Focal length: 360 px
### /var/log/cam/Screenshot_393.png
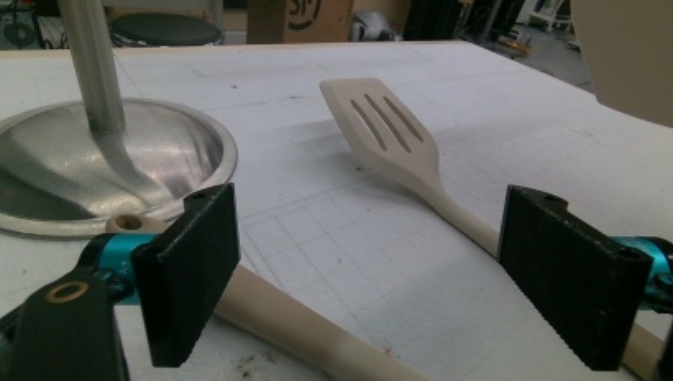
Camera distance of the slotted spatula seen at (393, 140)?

The camera is 9.8 in from the slotted spatula seen at (393, 140).

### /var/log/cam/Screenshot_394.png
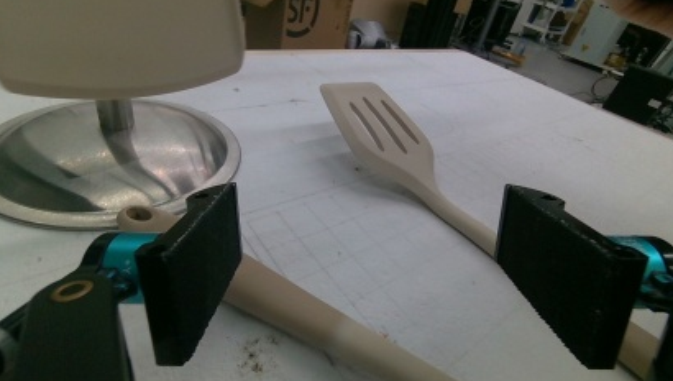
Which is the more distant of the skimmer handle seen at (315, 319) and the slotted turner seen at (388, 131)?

I'd go with the slotted turner.

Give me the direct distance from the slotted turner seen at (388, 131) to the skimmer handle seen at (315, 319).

Best guess: 6.6 in.

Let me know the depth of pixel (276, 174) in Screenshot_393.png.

The camera is 9.3 in from pixel (276, 174) in Screenshot_393.png.

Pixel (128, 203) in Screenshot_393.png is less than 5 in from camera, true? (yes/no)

No.

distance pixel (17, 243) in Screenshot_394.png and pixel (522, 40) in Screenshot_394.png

Roughly 191.7 in in a straight line.

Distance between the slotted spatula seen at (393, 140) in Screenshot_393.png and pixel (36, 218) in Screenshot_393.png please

approx 8.1 in

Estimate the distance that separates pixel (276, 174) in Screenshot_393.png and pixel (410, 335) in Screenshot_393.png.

Around 5.1 in, point to point.

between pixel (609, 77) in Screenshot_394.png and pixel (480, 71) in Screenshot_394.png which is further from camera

Farther: pixel (609, 77) in Screenshot_394.png

